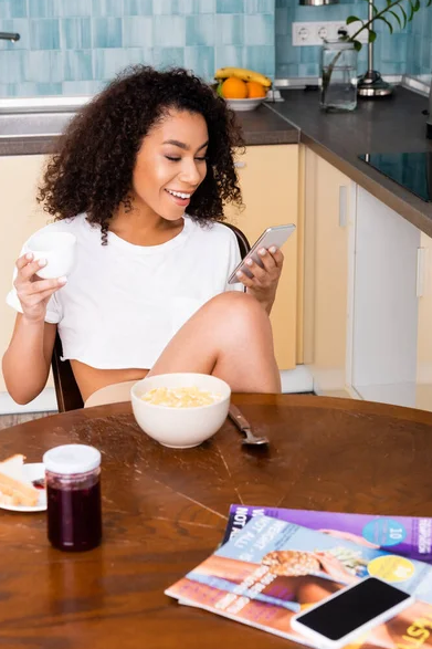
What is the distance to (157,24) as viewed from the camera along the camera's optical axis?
12.5 ft

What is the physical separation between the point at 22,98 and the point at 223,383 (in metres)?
2.52

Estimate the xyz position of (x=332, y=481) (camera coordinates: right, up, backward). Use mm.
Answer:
(147, -199, -1419)

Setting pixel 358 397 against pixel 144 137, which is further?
pixel 358 397

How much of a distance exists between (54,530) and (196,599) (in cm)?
21

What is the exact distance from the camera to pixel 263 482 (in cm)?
141

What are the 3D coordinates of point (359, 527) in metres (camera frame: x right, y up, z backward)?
(0.16, -0.23, -1.28)

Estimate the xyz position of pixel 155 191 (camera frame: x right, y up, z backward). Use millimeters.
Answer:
(-121, 263, -2225)

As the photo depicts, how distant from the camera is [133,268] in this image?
222 centimetres

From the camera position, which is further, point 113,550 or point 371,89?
point 371,89

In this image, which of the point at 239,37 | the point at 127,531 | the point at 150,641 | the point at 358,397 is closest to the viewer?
the point at 150,641

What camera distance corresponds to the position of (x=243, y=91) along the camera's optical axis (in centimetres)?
372

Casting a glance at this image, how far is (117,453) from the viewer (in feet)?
4.92

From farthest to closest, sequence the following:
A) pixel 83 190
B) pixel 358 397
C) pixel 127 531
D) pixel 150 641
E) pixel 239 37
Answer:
pixel 239 37 > pixel 358 397 > pixel 83 190 > pixel 127 531 > pixel 150 641

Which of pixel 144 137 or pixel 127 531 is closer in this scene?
pixel 127 531

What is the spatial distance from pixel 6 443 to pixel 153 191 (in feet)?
2.72

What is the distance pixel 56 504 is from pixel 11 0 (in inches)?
112

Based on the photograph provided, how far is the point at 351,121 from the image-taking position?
3.57 metres

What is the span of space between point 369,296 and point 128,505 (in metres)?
1.92

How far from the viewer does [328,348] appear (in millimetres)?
3463

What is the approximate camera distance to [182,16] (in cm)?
380

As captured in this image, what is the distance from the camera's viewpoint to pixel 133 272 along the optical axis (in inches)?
87.4

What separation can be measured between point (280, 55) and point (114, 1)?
66 cm
